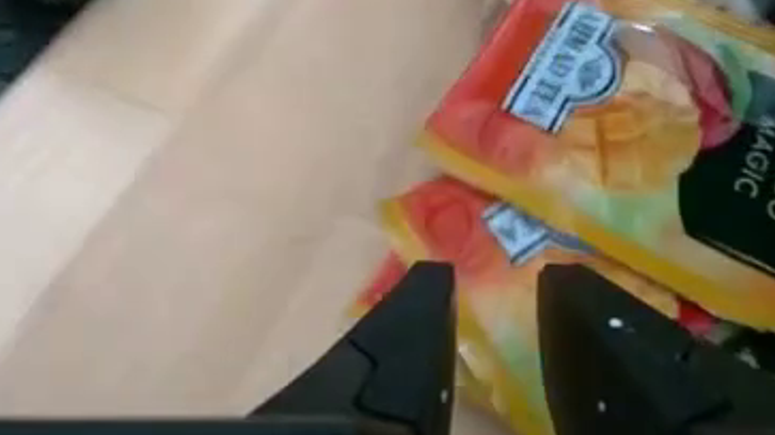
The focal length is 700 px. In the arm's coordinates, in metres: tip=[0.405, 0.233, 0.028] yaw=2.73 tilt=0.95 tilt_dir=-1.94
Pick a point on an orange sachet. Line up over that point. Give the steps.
Orange sachet: at (650, 135)
Spot straight below the gripper: (494, 310)
Error right in the image ≈ 0.030 m
Error up in the image ≈ 0.032 m
Image right, in the arm's axes = (cos(yaw), sin(yaw)) = (cos(2.73), sin(2.73)) = (-0.916, 0.400)
Image up, in the arm's axes = (-sin(yaw), cos(yaw)) = (-0.400, -0.916)
Move = error right * image right + error up * image up = 0.030 * (-0.916, 0.400) + 0.032 * (-0.400, -0.916) = (-0.040, -0.017) m
Goal = tip + move = (0.405, 0.233) + (-0.040, -0.017) = (0.365, 0.216) m
Distance to move = sqrt((-0.040)^2 + (-0.017)^2) = 0.043 m
Lined up before moving (within 0.02 m)? 0.043 >= 0.02, so no
